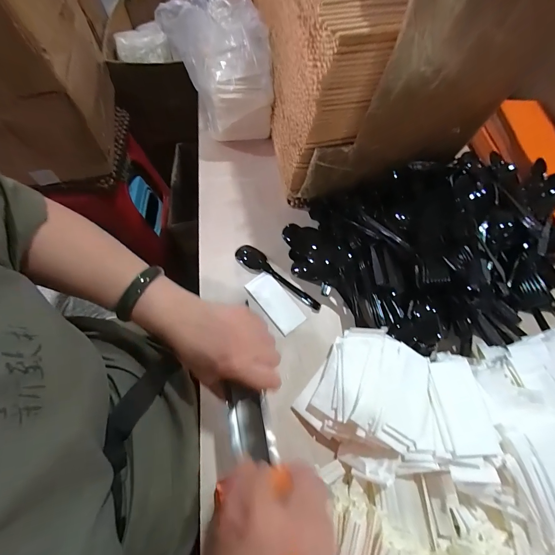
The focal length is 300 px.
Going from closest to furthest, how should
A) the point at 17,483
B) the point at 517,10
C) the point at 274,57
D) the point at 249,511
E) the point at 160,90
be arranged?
the point at 17,483 → the point at 249,511 → the point at 517,10 → the point at 274,57 → the point at 160,90

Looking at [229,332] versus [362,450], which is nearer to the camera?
[229,332]

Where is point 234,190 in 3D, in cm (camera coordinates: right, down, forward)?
(-7.3, -14.9, 51.5)

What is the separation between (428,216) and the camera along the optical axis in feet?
1.322

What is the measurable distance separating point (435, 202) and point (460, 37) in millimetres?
181

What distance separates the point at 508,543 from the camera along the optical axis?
12.13 inches

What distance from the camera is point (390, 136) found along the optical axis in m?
0.379

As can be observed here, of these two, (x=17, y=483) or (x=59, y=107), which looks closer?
(x=17, y=483)

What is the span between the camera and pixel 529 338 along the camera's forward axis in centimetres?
38.9

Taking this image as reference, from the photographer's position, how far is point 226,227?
49.1 centimetres

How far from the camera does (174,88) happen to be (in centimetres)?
82.6

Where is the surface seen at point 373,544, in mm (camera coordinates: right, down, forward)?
(97, 272, 307)

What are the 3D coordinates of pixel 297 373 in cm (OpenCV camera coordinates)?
(2.8, 13.5, 42.7)

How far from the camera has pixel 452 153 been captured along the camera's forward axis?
1.426 ft

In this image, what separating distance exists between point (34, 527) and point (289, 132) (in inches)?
17.82

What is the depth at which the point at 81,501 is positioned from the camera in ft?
0.641

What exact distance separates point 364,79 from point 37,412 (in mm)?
398

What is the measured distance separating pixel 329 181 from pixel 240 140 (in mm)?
212

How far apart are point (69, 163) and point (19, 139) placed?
0.274 feet

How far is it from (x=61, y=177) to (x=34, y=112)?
14.9 centimetres

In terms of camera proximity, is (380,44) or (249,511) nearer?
(249,511)

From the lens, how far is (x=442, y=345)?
424mm

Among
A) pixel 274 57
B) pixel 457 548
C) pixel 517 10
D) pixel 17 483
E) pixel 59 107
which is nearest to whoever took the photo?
pixel 17 483
